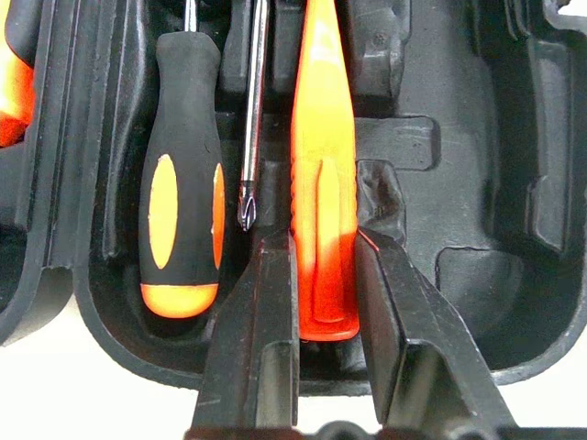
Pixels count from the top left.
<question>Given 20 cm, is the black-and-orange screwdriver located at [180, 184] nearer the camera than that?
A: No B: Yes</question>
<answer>B</answer>
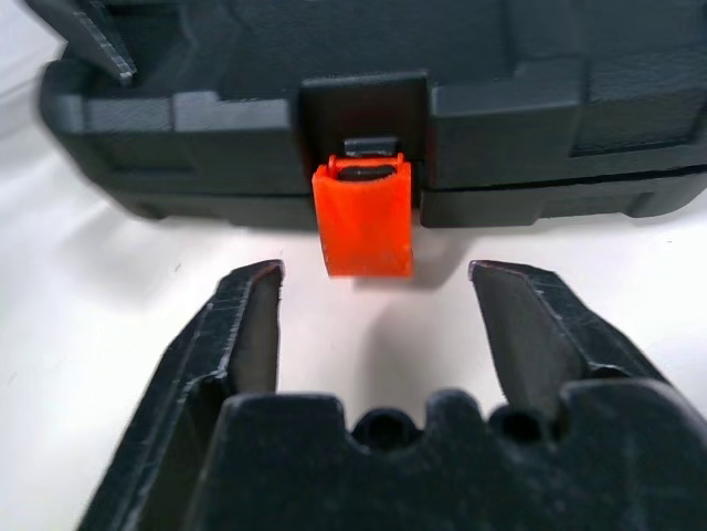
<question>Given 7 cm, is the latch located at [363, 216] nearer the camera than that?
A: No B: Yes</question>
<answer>A</answer>
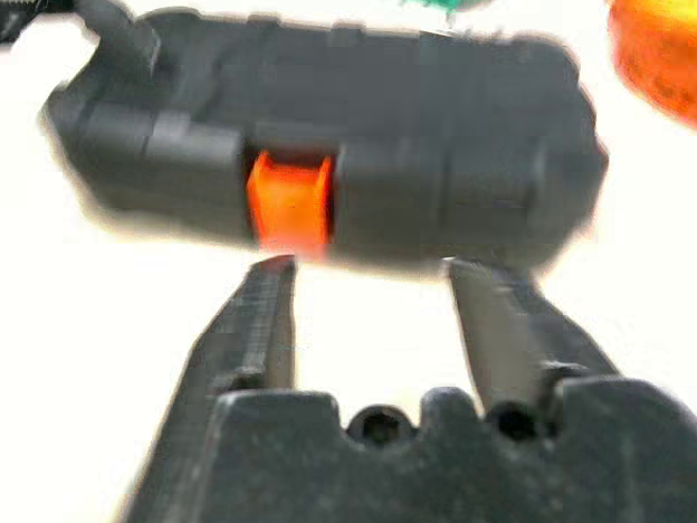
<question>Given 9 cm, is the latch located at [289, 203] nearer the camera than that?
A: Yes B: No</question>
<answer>B</answer>
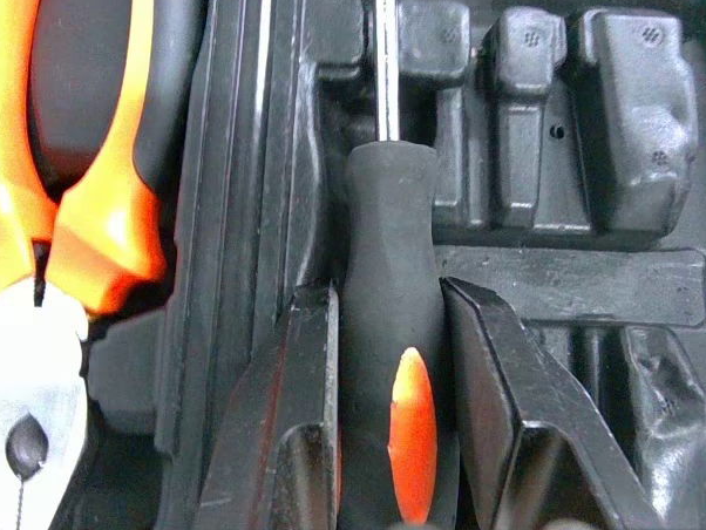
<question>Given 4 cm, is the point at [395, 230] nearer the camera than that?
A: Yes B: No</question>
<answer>B</answer>
